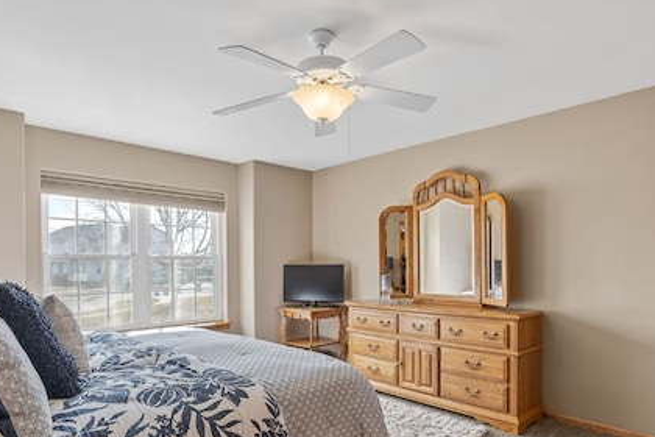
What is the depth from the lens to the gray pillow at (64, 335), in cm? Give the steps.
Edges: (48, 294), (87, 374)
Actual span across the view ≈ 35.8 cm
Span in pixels = √((87 - 48)² + (374 - 294)²) = 89 px
Focal length ≈ 440 px
Depth = focal length · actual span / span in pixels = 440 · 35.8 / 89 = 177.0 cm
